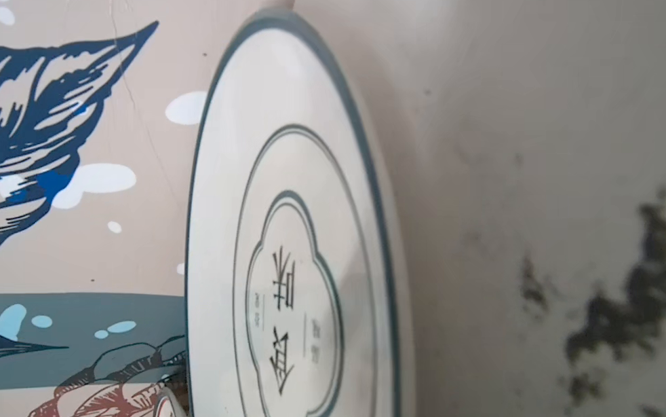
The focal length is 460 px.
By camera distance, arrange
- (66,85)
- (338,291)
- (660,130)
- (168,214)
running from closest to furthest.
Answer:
(660,130) < (338,291) < (66,85) < (168,214)

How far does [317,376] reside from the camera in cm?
12.6

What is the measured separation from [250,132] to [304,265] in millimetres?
59

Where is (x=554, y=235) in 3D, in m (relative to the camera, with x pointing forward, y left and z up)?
(0.071, -0.034, -0.004)

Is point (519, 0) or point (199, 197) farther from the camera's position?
point (199, 197)

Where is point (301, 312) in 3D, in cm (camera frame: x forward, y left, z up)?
(13.6, 0.9, -3.0)

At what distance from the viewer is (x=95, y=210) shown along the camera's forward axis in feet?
0.709

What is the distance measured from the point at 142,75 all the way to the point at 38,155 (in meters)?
0.056

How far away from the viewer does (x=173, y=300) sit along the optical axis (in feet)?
0.871

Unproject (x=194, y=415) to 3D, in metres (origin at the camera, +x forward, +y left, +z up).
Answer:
(0.206, 0.065, -0.091)

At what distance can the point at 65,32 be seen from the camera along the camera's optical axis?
0.554 feet

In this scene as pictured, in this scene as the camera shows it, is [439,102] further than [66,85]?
No

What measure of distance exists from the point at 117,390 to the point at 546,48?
1.066 ft

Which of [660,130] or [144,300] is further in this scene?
[144,300]

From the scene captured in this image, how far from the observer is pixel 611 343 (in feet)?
0.203

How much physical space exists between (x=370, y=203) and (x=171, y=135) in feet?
0.480

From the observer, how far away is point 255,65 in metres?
0.151

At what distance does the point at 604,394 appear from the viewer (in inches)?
2.44

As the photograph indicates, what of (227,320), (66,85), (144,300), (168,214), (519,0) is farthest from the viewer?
(144,300)

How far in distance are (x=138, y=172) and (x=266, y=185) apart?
0.260 feet

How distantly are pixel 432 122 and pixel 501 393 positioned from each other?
51mm

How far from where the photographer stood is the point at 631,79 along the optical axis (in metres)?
0.063

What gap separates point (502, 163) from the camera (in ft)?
0.263
